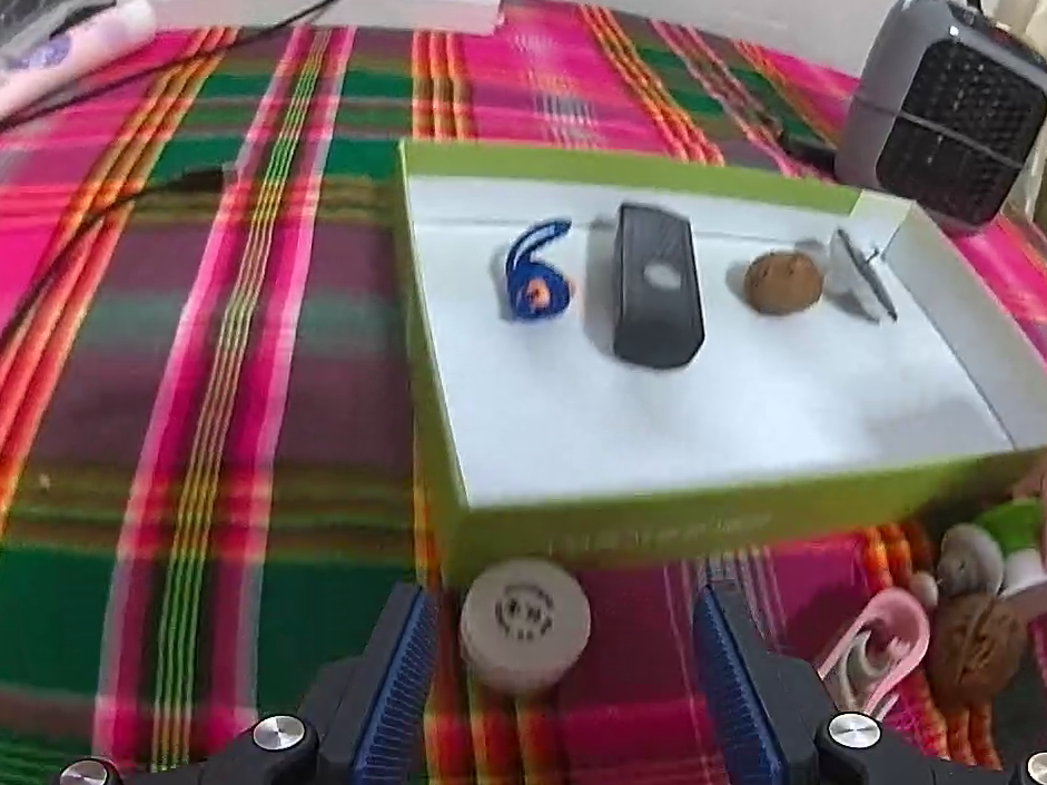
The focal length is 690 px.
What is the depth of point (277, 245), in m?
0.219
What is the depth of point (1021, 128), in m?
0.293
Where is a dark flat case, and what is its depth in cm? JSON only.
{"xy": [655, 298], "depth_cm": 20.7}
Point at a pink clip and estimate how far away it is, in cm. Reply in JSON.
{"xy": [881, 638], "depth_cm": 16.0}
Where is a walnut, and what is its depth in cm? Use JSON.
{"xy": [976, 655], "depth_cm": 15.5}
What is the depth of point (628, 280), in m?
0.210
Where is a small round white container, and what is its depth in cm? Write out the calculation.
Pixel: (525, 629)
Edge pixels: (458, 628), (591, 628)
Size in the image = 591 − 458 = 133 px
Actual size ≈ 2.8 cm
Distance = focal length × actual size / size in the image = 690 × 2.8 / 133 = 14.5 cm
